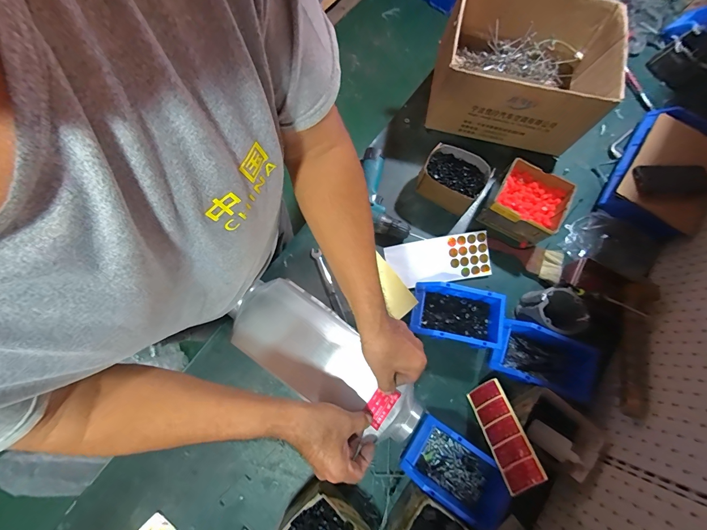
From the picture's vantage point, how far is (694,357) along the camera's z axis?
54.9cm

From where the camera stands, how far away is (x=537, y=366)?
27.55 inches

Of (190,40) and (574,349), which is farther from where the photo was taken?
(574,349)

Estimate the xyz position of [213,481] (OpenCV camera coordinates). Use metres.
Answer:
(-0.275, 0.424, 0.620)

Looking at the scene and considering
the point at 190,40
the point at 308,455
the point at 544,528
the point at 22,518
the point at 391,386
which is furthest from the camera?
the point at 22,518

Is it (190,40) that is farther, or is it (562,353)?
(562,353)

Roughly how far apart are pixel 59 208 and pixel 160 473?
674 millimetres

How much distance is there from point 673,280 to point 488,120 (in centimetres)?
53.9

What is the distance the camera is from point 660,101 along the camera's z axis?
0.942 metres

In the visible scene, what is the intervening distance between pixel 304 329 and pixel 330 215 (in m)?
0.219

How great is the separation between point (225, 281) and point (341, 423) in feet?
0.769

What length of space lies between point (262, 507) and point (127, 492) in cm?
26.0

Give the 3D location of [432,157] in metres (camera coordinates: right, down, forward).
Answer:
(0.185, -0.253, 0.743)

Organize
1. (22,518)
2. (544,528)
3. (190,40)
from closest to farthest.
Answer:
(190,40) < (544,528) < (22,518)

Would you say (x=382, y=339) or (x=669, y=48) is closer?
(x=382, y=339)

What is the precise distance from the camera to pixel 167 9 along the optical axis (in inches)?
5.73

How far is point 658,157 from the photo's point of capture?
0.797m

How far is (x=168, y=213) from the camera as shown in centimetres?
20.5

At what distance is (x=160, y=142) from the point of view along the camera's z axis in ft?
0.578

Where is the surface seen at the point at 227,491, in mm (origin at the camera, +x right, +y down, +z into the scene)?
(-246, 442, 618)

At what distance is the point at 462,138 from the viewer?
857 mm

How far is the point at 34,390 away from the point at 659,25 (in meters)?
1.617

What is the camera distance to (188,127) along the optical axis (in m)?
0.179
